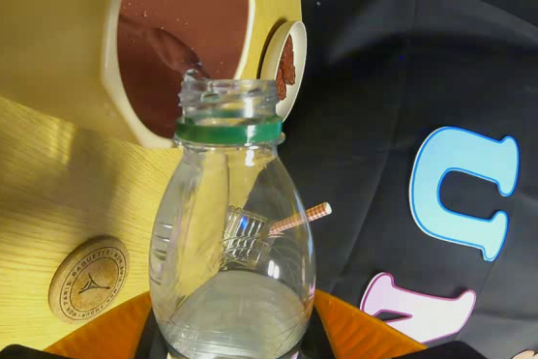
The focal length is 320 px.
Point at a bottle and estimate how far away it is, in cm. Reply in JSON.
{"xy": [230, 274], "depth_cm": 8.7}
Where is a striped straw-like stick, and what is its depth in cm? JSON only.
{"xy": [278, 227], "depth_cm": 8.9}
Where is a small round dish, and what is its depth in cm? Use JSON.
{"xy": [294, 29], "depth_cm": 54.5}
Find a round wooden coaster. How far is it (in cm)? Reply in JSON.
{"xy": [88, 279], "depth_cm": 26.1}
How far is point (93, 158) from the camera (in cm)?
24.5
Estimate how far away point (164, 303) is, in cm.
9.3
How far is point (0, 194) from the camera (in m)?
0.162
